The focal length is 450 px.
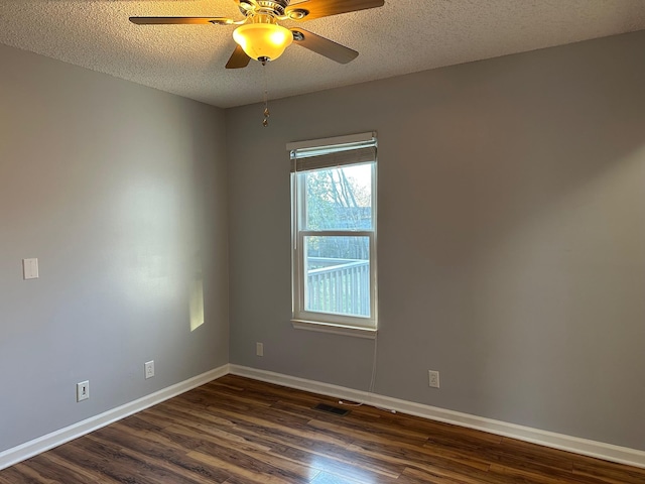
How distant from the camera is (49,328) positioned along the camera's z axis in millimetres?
2762

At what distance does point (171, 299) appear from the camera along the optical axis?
3.56 metres

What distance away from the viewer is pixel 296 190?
369 centimetres

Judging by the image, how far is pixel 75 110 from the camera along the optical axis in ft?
9.51

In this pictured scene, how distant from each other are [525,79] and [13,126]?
3073 mm

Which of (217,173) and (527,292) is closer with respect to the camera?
(527,292)

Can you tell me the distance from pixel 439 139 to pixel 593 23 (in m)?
1.03

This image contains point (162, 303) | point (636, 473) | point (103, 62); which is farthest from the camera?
point (162, 303)

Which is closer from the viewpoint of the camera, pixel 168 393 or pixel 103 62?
pixel 103 62

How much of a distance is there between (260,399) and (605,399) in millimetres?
2316

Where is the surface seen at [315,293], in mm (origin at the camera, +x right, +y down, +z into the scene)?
(-54, 427, 3658)

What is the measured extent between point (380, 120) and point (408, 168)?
0.43 metres

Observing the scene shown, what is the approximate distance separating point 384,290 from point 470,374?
803 millimetres

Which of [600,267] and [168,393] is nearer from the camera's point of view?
[600,267]

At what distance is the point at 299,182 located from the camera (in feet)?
12.1

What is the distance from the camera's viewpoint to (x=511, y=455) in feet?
8.51

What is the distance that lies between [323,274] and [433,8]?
2.09 meters

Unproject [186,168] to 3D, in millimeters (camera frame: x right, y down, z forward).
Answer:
(-1119, -603, 3676)

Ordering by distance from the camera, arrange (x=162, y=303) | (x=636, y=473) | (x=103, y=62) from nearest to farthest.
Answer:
(x=636, y=473) < (x=103, y=62) < (x=162, y=303)

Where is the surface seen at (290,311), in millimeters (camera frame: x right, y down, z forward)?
(-266, 579, 3734)

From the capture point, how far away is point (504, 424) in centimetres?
285

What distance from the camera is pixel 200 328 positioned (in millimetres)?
3814

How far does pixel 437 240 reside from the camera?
3045 millimetres
